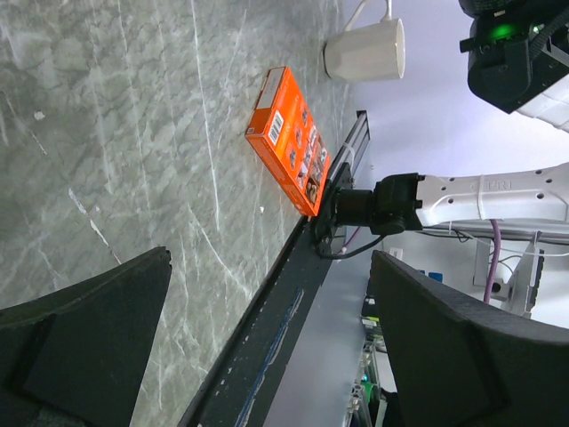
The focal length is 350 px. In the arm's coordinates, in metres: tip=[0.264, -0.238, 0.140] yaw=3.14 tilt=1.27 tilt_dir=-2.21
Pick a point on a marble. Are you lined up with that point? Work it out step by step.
Marble: pixel (129, 95)
Going straight down, the gripper lands at: (83, 242)
Gap right in the picture ≈ 0.029 m
Gap up in the picture ≈ 0.098 m
Picture right, in the arm's axes = (cos(yaw), sin(yaw)) = (cos(3.14), sin(3.14)) = (-1.000, 0.002)
Picture up, in the arm's axes = (-sin(yaw), cos(yaw)) = (-0.002, -1.000)
Move = gap right × picture right + gap up × picture up = 0.029 × (-1.000, 0.002) + 0.098 × (-0.002, -1.000) = (-0.029, -0.098) m
New position = tip + move = (0.264, -0.238) + (-0.029, -0.098) = (0.235, -0.336) m
Distance to move = √((-0.029)² + (-0.098)²) = 0.102 m
Lined up (within 0.02 m)? 0.102 ≥ 0.02, so no
